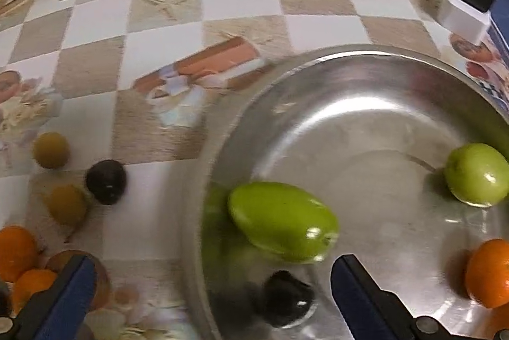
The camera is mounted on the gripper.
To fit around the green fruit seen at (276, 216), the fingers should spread 3.4 cm.
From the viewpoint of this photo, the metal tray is 19.4 cm away.
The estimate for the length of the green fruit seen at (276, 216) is 5.9 cm.
